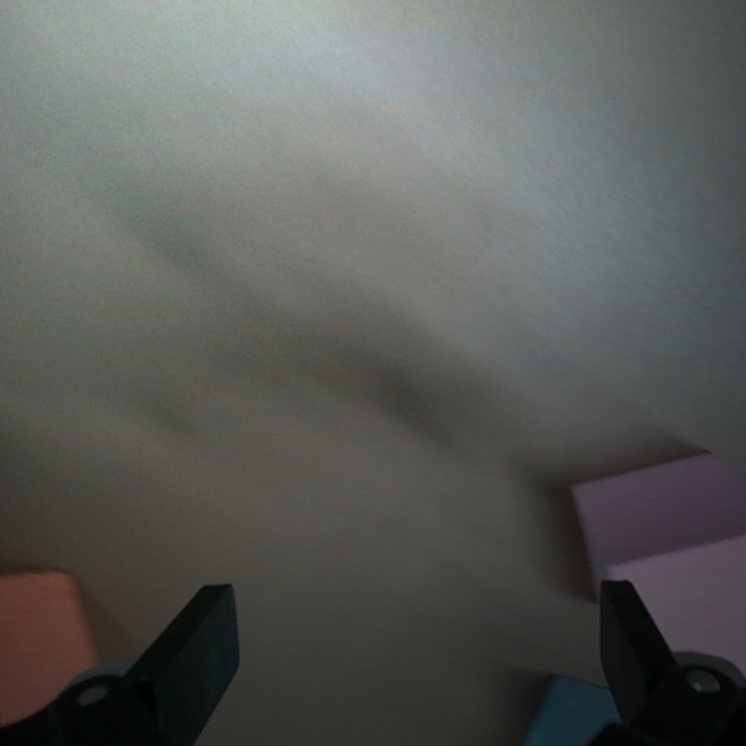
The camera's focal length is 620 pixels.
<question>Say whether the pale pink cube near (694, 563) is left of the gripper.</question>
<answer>no</answer>
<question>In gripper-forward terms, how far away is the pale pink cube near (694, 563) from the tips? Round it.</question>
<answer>Looks like 3 centimetres.</answer>
